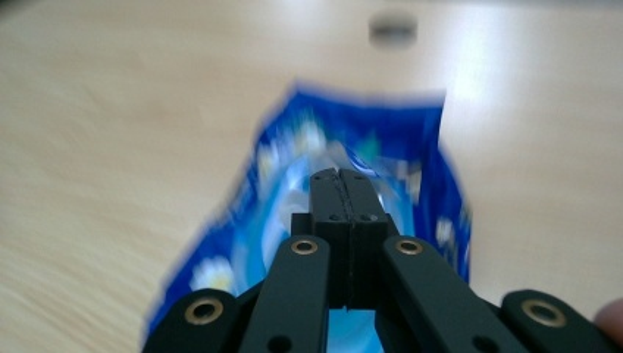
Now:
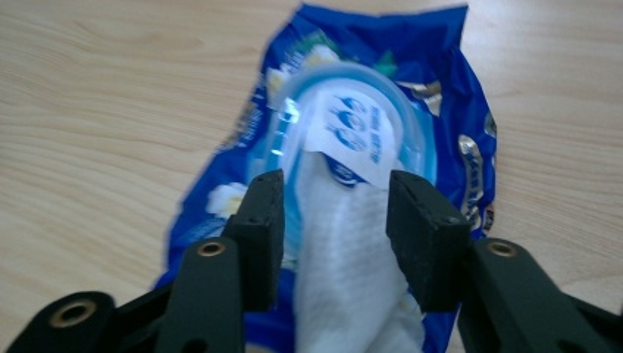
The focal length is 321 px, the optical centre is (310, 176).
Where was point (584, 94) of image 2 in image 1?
[555, 179]
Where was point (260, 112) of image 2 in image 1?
[251, 191]
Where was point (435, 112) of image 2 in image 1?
[415, 196]
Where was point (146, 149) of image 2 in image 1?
[139, 220]
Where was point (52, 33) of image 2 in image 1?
[63, 100]
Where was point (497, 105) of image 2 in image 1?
[475, 187]
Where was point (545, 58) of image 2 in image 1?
[519, 142]
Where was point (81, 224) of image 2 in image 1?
[67, 297]
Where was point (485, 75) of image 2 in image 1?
[463, 157]
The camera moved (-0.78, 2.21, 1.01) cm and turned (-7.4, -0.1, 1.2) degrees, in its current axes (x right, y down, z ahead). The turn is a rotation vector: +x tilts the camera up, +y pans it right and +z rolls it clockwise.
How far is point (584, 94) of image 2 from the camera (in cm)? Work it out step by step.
Match in image 1: (555, 179)
Lens distortion: small
With the camera's turn undone = (555, 179) rotated by (7.4, 0.1, -1.2) degrees = (557, 132)
Parallax in y = 132 - 94 = 38 px
Pixels from centre = 132 - 176 = -44 px
Depth = (focal length · move down - pixels from centre · move ahead) / parallax = (321 · 2.21 - (-44) · 1.01) / 38 = (709.41 - (-44.44)) / 38 = 753.85 / 38 = 19.8 cm
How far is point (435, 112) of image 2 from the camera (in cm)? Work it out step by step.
Match in image 1: (415, 196)
Lens distortion: small
With the camera's turn undone = (415, 196) rotated by (7.4, 0.1, -1.2) degrees = (416, 152)
Parallax in y = 152 - 112 = 40 px
Pixels from centre = 152 - 176 = -24 px
Depth = (focal length · move down - pixels from centre · move ahead) / parallax = (321 · 2.21 - (-24) · 1.01) / 40 = (709.41 - (-24.24)) / 40 = 733.65 / 40 = 18.3 cm
